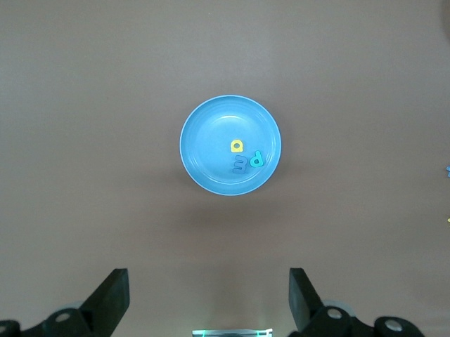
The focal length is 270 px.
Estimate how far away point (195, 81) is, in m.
0.526
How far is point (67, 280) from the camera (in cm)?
62.2
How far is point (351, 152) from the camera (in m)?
0.556
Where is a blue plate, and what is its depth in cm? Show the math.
Position in the image: (230, 140)
Endpoints: (180, 145), (280, 145)
Span in pixels = 280 - 180 = 100 px
Real span ~ 19.5 cm
Depth = focal length * real span / span in pixels = 270 * 19.5 / 100 = 52.6 cm
